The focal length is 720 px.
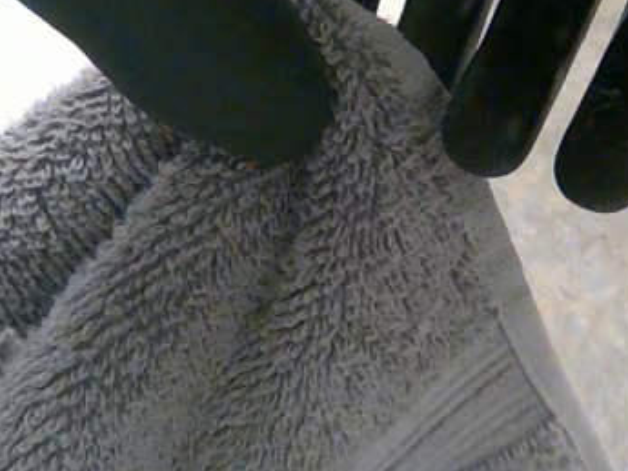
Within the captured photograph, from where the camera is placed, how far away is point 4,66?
2.485ft

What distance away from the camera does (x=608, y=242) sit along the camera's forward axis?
2.294 feet

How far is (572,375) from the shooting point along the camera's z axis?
711 mm

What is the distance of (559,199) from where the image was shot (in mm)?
747

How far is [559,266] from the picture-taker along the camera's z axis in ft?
2.416

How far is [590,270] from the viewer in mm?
711
